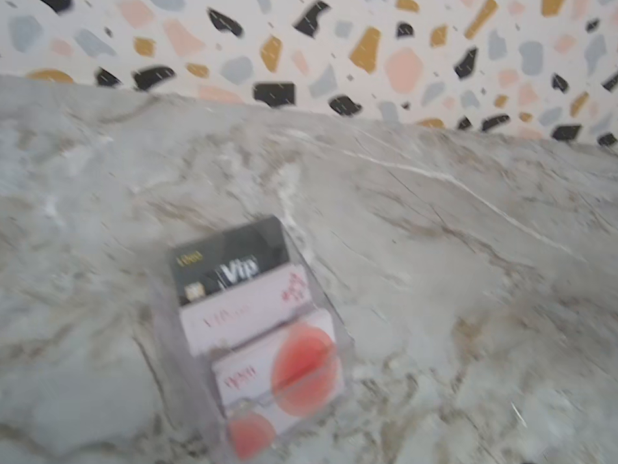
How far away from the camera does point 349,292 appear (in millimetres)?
381

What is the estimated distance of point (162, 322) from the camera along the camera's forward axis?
0.318 metres

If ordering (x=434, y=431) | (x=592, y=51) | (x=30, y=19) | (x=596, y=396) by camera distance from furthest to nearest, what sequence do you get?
(x=592, y=51), (x=30, y=19), (x=596, y=396), (x=434, y=431)

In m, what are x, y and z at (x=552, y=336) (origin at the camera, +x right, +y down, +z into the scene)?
(0.229, 0.092, 0.404)

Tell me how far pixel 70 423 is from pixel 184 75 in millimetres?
393

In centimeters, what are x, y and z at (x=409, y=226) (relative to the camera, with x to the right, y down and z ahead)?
(10.7, -0.5, 46.3)

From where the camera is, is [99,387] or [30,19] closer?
[99,387]

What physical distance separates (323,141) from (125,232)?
25.5 cm

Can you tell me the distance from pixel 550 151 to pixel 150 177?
58.0cm

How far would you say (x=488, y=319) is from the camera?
1.308ft

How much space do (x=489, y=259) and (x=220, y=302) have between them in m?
0.308

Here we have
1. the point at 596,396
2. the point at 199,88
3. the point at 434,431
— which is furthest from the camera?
the point at 199,88

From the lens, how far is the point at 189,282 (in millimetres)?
279

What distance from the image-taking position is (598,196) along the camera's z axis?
60.9cm

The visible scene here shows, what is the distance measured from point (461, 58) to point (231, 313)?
0.491 m

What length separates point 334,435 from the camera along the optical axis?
0.961 feet

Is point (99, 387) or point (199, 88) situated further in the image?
point (199, 88)

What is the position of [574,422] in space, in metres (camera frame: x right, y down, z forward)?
(0.216, 0.144, 0.345)

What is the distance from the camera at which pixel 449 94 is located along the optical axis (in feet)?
2.074

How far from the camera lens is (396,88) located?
1.997 feet

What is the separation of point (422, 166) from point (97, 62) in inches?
15.53

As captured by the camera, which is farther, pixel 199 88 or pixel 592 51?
pixel 592 51

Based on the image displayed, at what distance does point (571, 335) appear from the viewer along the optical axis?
1.351ft
